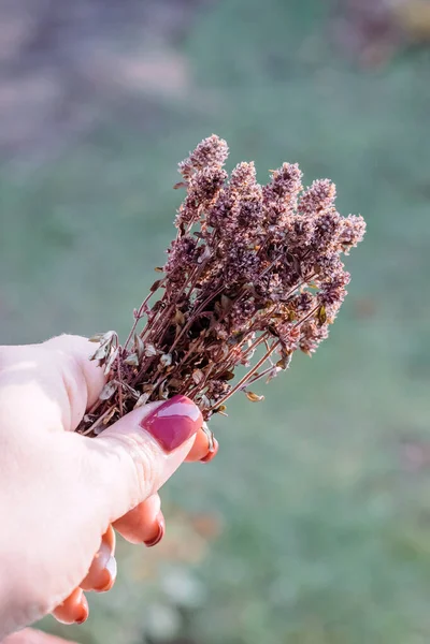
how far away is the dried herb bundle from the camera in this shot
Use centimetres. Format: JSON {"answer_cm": 31.3}
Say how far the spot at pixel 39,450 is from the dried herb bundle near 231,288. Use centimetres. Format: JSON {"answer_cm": 7.4}
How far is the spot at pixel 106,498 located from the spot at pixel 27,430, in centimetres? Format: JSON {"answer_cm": 3.0}
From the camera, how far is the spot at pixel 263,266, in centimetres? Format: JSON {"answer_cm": 31.2}
